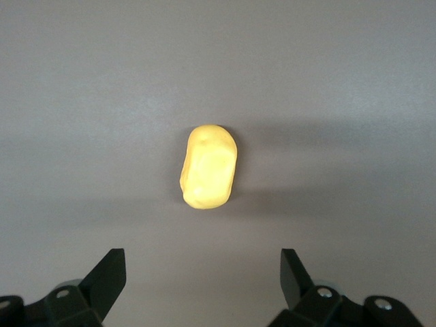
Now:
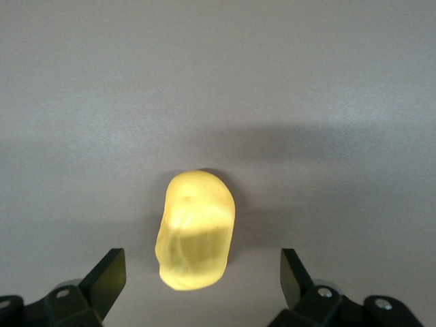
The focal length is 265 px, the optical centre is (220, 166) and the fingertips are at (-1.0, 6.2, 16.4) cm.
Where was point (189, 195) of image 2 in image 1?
[205, 139]
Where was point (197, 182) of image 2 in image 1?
[210, 131]
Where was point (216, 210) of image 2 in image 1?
[223, 149]
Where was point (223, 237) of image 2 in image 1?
[228, 168]
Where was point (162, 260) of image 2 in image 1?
[185, 186]
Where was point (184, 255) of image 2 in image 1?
[201, 179]
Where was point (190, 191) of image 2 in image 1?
[205, 136]
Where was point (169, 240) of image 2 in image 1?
[190, 170]
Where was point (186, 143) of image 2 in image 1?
[202, 106]
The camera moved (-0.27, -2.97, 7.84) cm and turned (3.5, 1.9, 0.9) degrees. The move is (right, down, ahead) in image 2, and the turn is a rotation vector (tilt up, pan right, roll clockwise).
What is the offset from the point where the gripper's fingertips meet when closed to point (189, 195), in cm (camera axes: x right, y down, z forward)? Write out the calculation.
In image 1: (205, 139)
Lens distortion: small
Without the rotation = (205, 139) rotated by (-3.5, -1.9, -0.9) degrees = (196, 156)
Disparity in y = 156 - 195 = -39 px
Pixels from centre = 156 - 166 = -10 px
Depth = (focal length * move down - pixels from centre * move ahead) / disparity = (265 * (-2.97) - (-10) * 7.84) / (-39) = (-787.05 - (-78.4)) / (-39) = -708.65 / (-39) = 18.2 cm
Right of the camera = (x - centre x) * depth / focal length = (189 - 220) * 18.2 / 265 = -2.1 cm
Down from the camera = (y - centre y) * depth / focal length = (195 - 166) * 18.2 / 265 = 2.0 cm
From the fingertips = (right, down, depth) - fingertips = (-2.1, 2.0, 18.2) - (-1.0, 6.2, 16.4) = (-1.1, -4.2, 1.8) cm
Would closing now pinch that exact spot? no
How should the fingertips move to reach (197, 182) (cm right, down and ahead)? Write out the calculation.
In image 1: (210, 131)
Lens distortion: small
Without the rotation = (210, 131) rotated by (-3.5, -1.9, -0.9) degrees = (201, 148)
Disparity in y = 148 - 182 = -34 px
Pixels from centre = 148 - 166 = -18 px
Depth = (focal length * move down - pixels from centre * move ahead) / disparity = (265 * (-2.97) - (-18) * 7.84) / (-34) = (-787.05 - (-141.12)) / (-34) = -645.93 / (-34) = 19.0 cm
Right of the camera = (x - centre x) * depth / focal length = (197 - 220) * 19.0 / 265 = -1.6 cm
Down from the camera = (y - centre y) * depth / focal length = (182 - 166) * 19.0 / 265 = 1.1 cm
From the fingertips = (right, down, depth) - fingertips = (-1.6, 1.1, 19.0) - (-1.0, 6.2, 16.4) = (-0.6, -5.1, 2.6) cm
Would closing now pinch that exact spot? no
